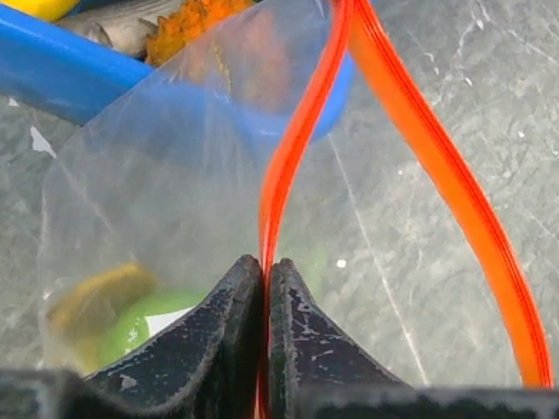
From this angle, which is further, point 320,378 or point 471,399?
point 320,378

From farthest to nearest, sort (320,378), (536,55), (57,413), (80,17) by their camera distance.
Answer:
(536,55)
(80,17)
(320,378)
(57,413)

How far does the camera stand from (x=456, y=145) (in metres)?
0.523

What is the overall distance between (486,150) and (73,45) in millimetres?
356

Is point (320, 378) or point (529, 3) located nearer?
point (320, 378)

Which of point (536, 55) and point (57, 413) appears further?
point (536, 55)

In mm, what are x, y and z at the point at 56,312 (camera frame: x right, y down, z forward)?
(-135, 62, 377)

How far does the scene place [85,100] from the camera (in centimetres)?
39.1

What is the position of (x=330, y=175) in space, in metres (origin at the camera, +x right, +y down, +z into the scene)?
(0.040, -0.027, 0.477)

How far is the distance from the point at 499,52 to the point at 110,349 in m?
0.461

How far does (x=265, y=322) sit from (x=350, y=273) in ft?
1.113

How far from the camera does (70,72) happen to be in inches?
13.90

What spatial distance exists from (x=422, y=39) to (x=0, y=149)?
37.0 cm

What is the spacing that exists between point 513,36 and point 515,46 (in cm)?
1.3

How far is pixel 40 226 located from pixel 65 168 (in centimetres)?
4.1

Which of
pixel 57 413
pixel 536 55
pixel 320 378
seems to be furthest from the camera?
pixel 536 55

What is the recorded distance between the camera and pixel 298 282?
0.125 meters

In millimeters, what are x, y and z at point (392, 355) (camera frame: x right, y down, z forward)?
(79, 102, 431)

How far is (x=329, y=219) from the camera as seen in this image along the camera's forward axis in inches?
18.16

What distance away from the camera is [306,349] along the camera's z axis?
0.292ft

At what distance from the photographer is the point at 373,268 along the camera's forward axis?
455mm

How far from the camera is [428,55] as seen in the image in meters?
0.556

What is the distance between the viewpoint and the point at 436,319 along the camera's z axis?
451 mm
